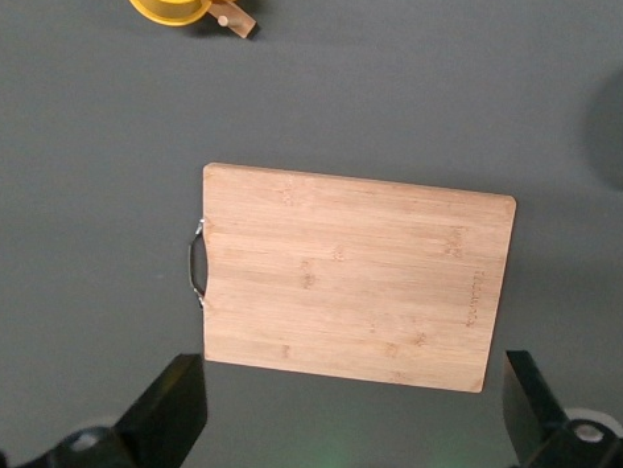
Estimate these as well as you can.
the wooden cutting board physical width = 32.4 cm
